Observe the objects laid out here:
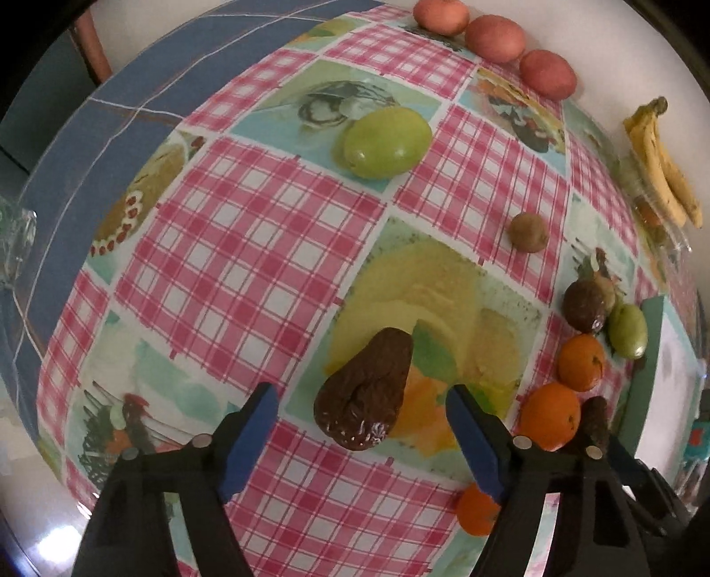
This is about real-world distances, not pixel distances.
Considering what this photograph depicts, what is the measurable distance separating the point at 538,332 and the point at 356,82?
0.698ft

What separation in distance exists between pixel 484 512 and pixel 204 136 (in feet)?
0.87

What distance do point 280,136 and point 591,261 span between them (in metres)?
0.24

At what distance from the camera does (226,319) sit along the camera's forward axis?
0.382 ft

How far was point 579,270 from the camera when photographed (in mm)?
150

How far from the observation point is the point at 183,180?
0.403ft

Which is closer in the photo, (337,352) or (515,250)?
(337,352)

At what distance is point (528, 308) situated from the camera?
0.14 meters

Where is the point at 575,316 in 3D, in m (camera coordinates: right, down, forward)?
(0.129, 0.002, 0.125)

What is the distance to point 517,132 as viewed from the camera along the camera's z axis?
15.8 cm

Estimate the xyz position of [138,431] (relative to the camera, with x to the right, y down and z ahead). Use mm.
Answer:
(-117, 63, 98)

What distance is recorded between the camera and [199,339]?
11.3 centimetres

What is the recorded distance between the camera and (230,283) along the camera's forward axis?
0.12m

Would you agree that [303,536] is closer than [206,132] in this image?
Yes

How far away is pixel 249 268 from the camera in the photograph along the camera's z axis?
0.396 feet

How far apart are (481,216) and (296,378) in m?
0.14

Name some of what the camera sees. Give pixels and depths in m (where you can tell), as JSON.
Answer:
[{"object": "dark brown avocado", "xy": [365, 394], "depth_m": 0.095}, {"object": "glass", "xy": [13, 239]}]
